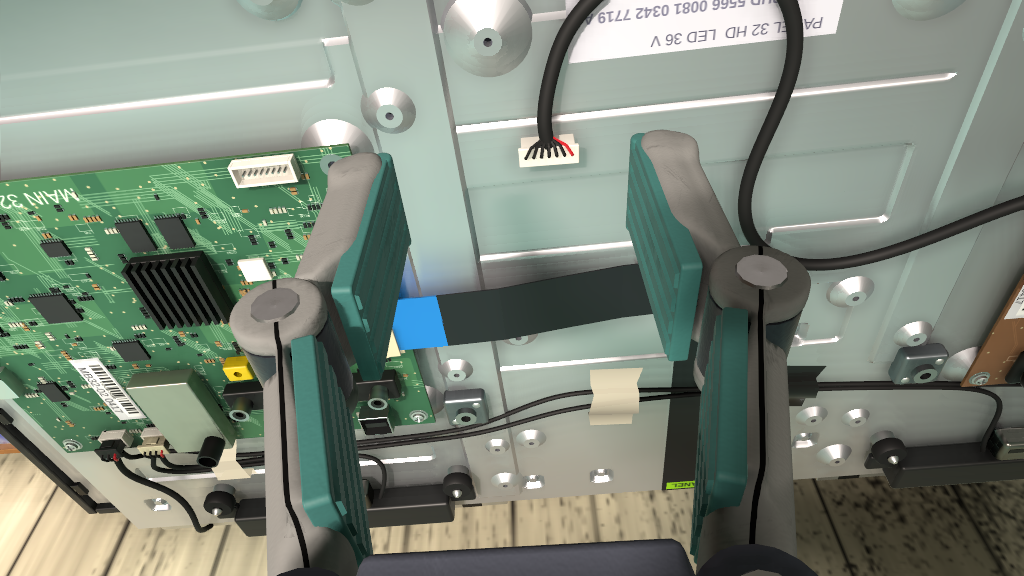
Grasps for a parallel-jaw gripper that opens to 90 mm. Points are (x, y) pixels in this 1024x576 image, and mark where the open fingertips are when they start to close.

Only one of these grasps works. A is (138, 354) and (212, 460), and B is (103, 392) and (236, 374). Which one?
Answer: A

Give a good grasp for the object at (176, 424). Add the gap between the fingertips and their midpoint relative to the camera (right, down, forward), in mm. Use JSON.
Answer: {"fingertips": [[105, 394], [260, 440]], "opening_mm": 69, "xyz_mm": [-151, 60, 298]}

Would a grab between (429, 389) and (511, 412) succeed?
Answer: No

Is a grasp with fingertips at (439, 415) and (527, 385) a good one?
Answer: No

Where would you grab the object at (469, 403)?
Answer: [[462, 374], [476, 426]]

